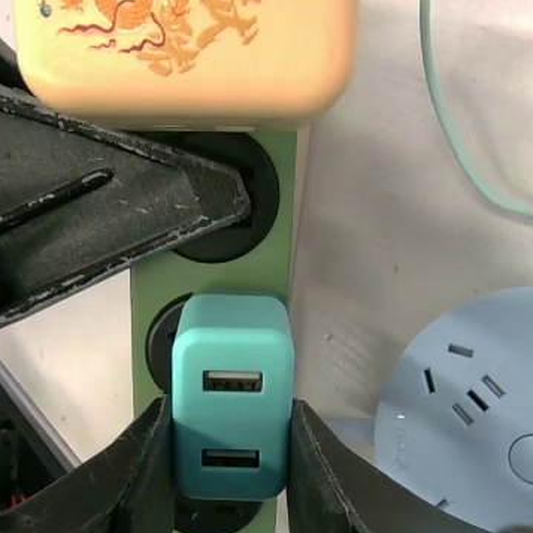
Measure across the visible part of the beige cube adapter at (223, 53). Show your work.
Actual size: about 5.3 cm
Edge pixels: (18, 53), (354, 53)
Size in the image = 354 - 18 = 336 px
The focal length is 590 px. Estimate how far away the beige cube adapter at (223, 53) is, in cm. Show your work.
Distance = focal length * actual size / size in the image = 590 * 5.3 / 336 = 9.3 cm
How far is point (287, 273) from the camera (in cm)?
16.1
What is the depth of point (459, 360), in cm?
18.0
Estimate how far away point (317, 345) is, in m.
0.252
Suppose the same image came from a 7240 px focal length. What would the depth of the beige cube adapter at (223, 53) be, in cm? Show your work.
Distance = focal length * actual size / size in the image = 7240 * 5.3 / 336 = 114.2 cm
